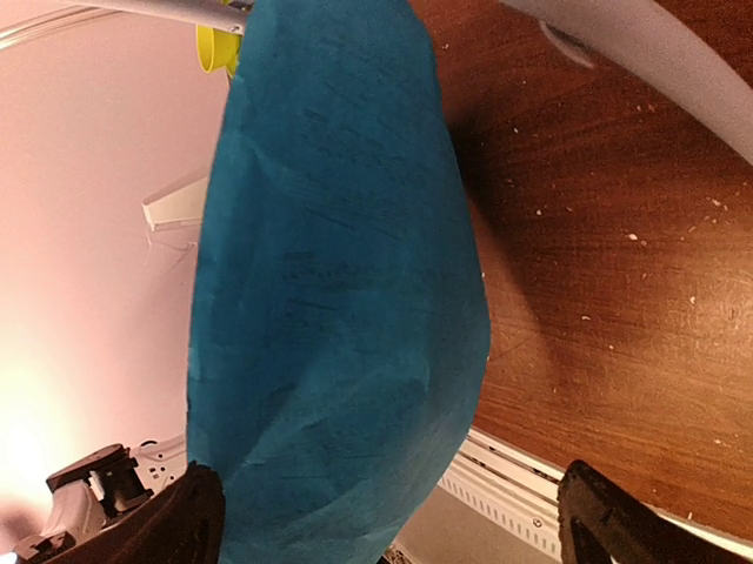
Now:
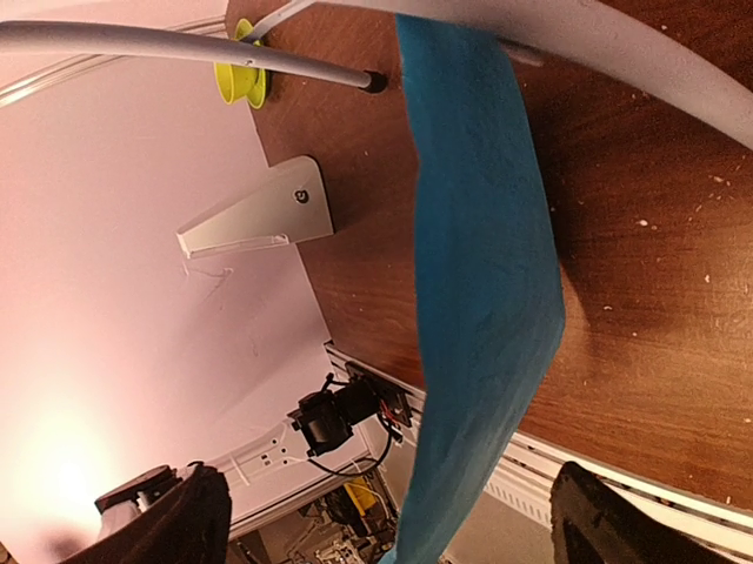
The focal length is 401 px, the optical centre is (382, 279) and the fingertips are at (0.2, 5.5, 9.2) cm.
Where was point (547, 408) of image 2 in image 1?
[513, 411]
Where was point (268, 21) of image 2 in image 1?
out of view
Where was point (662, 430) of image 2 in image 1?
[630, 443]
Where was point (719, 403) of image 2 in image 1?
[691, 422]
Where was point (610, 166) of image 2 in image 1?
[604, 175]
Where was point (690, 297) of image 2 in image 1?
[672, 316]
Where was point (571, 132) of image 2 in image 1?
[567, 136]
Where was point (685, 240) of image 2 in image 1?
[674, 259]
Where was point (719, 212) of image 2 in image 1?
[713, 234]
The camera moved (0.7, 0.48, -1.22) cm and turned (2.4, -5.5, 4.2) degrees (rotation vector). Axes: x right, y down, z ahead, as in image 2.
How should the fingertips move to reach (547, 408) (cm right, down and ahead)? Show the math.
In image 1: (513, 411)
Lens distortion: too large to triangulate
Depth ≈ 29.5 cm
Right of the camera ≈ 13.4 cm
Down from the camera ≈ 10.5 cm
Offset = (right, down, depth) - fingertips = (13.4, 10.5, 29.5) - (0.2, 5.5, 9.2) = (13.2, 5.0, 20.3) cm
Between the fingers? no
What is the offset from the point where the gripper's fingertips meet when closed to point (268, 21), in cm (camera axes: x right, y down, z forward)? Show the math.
In image 1: out of view, so can't triangulate
Depth ≈ 17.8 cm
Right of the camera ≈ -6.1 cm
Down from the camera ≈ -13.9 cm
Offset = (right, down, depth) - fingertips = (-6.1, -13.9, 17.8) - (0.2, 5.5, 9.2) = (-6.3, -19.4, 8.6) cm
Between the fingers? no
